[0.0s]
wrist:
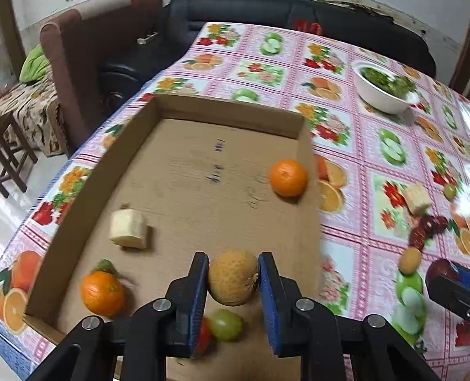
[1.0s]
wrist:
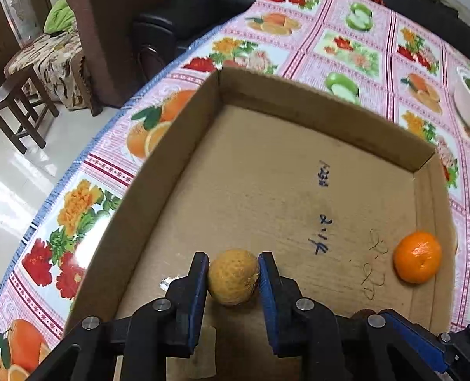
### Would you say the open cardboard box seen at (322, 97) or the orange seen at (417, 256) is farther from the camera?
the open cardboard box

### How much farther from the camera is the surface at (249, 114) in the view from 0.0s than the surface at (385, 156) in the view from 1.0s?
113 millimeters

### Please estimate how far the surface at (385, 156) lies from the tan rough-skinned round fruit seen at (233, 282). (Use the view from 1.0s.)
169 millimeters

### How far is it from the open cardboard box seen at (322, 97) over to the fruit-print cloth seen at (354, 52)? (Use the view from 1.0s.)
197 millimeters

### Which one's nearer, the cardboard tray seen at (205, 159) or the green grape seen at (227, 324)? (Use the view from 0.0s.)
the green grape

